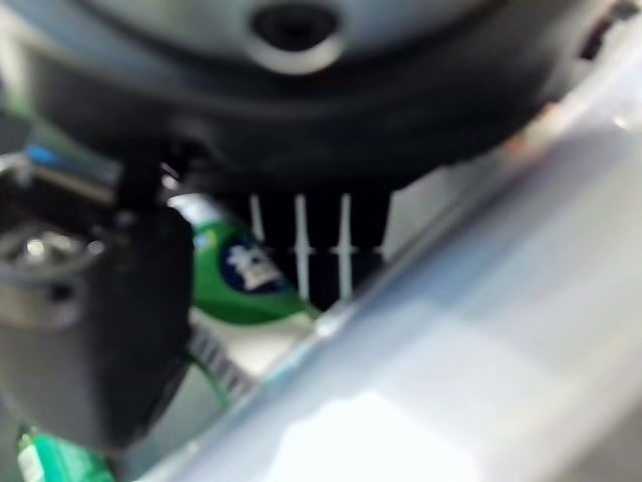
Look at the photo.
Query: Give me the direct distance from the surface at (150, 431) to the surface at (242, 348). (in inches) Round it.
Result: 1 inch
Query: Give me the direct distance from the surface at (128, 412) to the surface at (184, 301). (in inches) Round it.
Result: 1 inch
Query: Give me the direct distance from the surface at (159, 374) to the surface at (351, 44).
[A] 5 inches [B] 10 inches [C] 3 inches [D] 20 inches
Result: [C] 3 inches
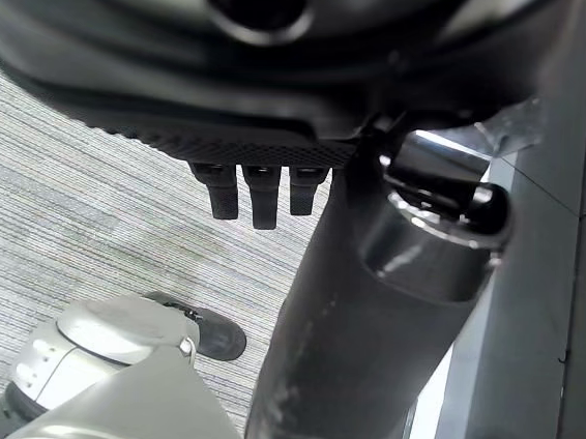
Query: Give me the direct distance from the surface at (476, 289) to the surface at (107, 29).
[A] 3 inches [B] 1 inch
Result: [A] 3 inches
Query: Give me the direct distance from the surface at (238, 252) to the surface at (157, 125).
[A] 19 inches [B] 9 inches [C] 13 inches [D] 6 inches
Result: [A] 19 inches
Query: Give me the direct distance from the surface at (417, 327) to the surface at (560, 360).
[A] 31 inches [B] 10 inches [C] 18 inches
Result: [A] 31 inches
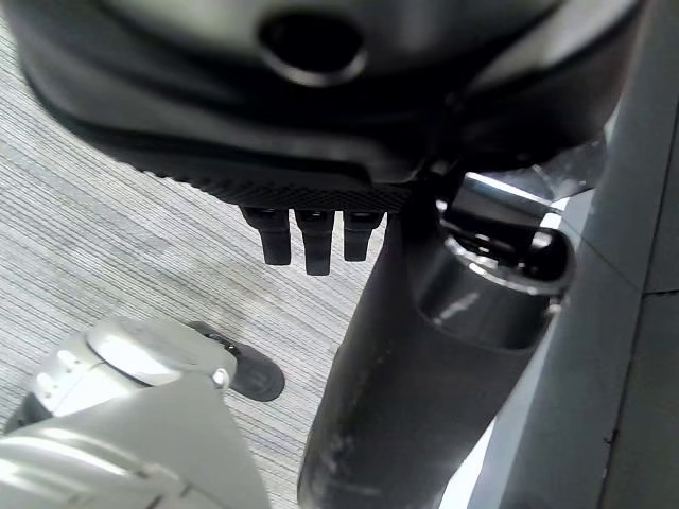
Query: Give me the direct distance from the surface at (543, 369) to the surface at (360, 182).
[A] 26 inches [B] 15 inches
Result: [A] 26 inches
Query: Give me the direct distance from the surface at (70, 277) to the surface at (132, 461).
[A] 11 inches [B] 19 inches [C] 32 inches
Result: [B] 19 inches
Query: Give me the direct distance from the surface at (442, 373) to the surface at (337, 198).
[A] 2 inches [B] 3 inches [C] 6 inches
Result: [A] 2 inches
